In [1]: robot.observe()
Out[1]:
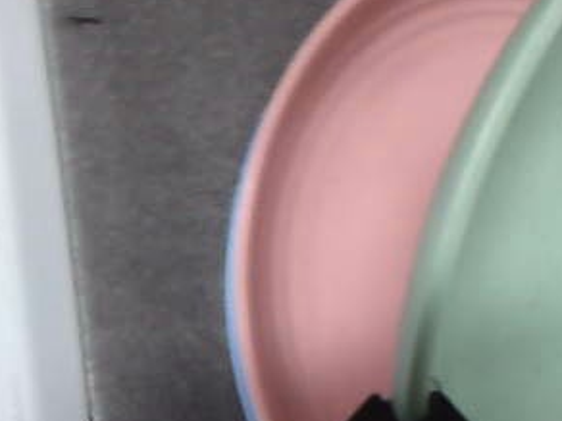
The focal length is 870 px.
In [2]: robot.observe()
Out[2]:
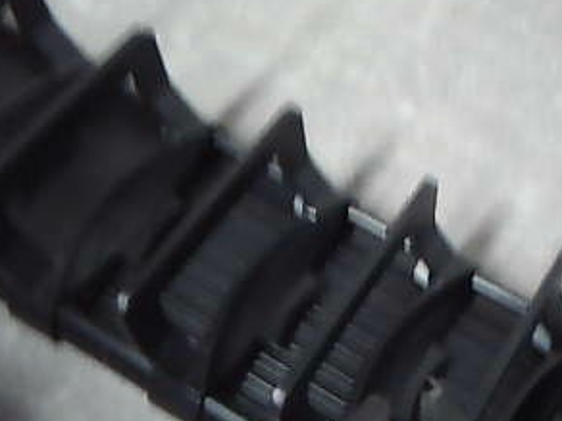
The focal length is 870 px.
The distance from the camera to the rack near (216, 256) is 37 cm.
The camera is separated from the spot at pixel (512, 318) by 35 cm.
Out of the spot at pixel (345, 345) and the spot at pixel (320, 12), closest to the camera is the spot at pixel (345, 345).
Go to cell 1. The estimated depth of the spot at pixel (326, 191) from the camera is 24 cm.
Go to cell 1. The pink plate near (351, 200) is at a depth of 25 cm.
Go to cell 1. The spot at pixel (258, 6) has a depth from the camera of 26 cm.
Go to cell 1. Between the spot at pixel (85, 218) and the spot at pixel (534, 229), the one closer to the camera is the spot at pixel (534, 229).
